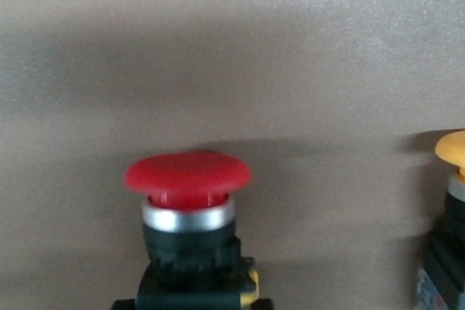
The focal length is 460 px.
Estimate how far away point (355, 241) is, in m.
0.166
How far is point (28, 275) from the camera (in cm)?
18.3
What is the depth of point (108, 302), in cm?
18.3
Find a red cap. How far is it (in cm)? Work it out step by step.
Location: (191, 180)
Opposite edges: (124, 180), (249, 180)
Size in pixels = 249 - 124 = 125 px
Actual size ≈ 3.9 cm
Distance = focal length * actual size / size in pixels = 460 * 3.9 / 125 = 14.4 cm
